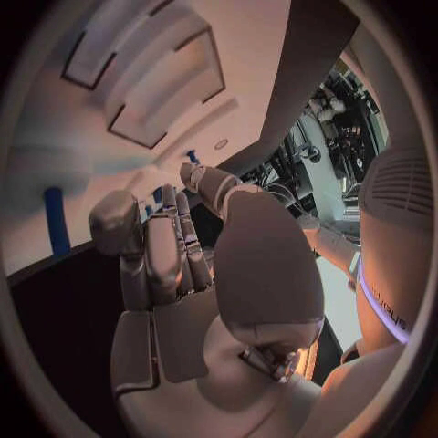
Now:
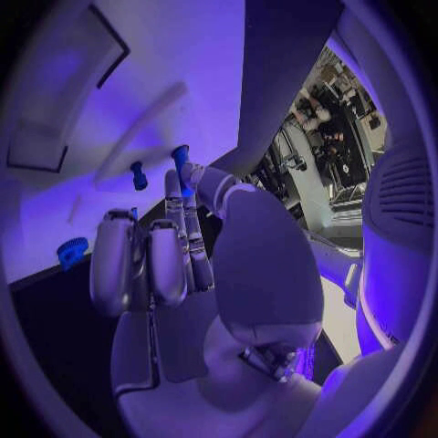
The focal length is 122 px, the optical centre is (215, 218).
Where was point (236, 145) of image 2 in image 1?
[259, 138]
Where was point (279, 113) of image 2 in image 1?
[295, 111]
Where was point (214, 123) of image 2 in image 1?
[247, 123]
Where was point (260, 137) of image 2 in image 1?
[278, 131]
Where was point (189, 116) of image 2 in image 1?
[233, 119]
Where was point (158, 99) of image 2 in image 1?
[218, 108]
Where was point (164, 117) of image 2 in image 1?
[219, 120]
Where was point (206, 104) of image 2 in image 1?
[245, 111]
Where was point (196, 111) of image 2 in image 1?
[238, 116]
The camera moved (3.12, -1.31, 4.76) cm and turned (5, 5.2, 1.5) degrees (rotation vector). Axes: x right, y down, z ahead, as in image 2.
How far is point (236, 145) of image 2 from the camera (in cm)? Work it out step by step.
In image 1: (259, 138)
Lens distortion: too large to triangulate
Estimated depth ≈ 21.9 cm
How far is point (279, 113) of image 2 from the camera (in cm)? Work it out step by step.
In image 1: (295, 111)
Lens distortion: too large to triangulate
Estimated depth ≈ 17.6 cm
